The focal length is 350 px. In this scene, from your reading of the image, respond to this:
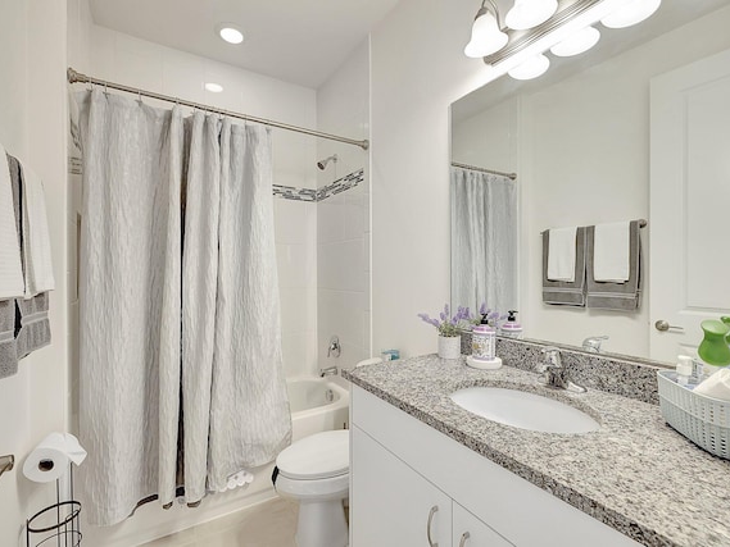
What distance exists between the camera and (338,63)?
7.67ft

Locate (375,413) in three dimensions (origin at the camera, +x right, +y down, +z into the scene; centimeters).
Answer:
(3, 43, 110)

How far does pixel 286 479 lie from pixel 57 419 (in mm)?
880

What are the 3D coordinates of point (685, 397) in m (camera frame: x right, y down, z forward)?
(0.63, 0.24, 0.69)

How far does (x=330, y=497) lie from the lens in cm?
142

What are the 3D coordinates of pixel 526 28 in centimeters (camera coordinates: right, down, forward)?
(53, -80, 115)

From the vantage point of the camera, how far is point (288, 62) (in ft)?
7.55

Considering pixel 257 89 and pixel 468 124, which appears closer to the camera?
pixel 468 124

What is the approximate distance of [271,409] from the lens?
1.81 metres

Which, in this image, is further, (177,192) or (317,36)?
(317,36)

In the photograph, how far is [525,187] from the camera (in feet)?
4.14

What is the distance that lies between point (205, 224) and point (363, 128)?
1.08 meters

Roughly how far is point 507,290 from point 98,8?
95.7 inches

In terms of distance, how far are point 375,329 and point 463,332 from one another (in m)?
0.68

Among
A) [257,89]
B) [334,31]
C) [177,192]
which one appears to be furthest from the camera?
[257,89]

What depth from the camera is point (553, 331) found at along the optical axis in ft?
3.87

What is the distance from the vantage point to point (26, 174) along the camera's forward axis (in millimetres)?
1006

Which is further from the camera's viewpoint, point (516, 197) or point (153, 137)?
point (153, 137)

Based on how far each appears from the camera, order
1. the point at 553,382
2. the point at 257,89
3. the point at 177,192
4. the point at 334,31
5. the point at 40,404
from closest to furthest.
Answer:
the point at 553,382 < the point at 40,404 < the point at 177,192 < the point at 334,31 < the point at 257,89

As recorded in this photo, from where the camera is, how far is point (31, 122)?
1.26 meters

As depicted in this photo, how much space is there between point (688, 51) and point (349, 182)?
5.42 ft

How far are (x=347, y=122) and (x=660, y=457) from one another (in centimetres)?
222

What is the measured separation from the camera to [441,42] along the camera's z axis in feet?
5.12
